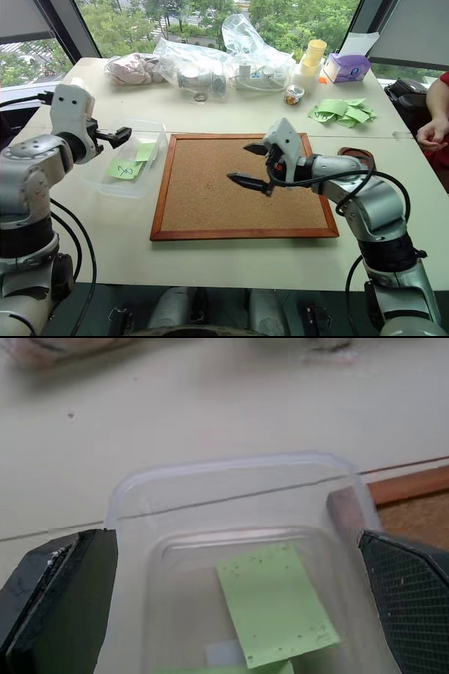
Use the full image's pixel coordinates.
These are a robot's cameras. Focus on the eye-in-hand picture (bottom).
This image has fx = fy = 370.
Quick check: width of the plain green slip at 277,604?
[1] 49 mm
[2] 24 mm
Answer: [1] 49 mm
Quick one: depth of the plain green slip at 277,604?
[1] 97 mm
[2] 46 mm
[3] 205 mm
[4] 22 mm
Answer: [3] 205 mm
